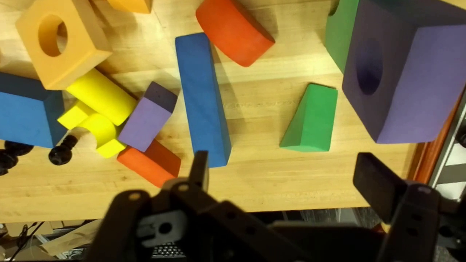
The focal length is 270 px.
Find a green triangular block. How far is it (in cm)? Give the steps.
Location: (318, 118)
Opposite edges: (293, 115), (333, 122)
Size in pixels = sqrt((333 - 293)**2 + (122 - 115)**2) = 41 px
Real size ~ 4.8 cm
Depth = focal length * real size / size in pixels = 270 * 4.8 / 41 = 31.6 cm
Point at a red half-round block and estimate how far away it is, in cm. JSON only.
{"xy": [233, 31], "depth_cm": 24.0}
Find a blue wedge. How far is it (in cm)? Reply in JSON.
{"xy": [202, 98], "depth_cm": 29.1}
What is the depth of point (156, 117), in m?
0.30
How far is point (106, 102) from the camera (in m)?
0.30
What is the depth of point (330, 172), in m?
0.41
